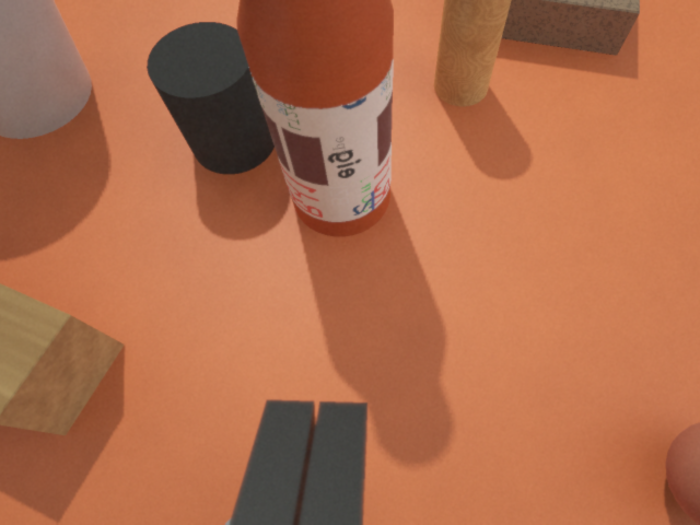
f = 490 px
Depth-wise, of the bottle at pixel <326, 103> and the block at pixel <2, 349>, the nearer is the bottle.
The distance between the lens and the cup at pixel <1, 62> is 23.0 cm.
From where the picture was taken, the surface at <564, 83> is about 27.1 cm away.
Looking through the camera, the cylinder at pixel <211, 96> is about 21.0 cm away.
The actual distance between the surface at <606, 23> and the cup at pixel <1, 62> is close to 30.3 cm.
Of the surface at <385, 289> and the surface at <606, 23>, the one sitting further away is the surface at <606, 23>.
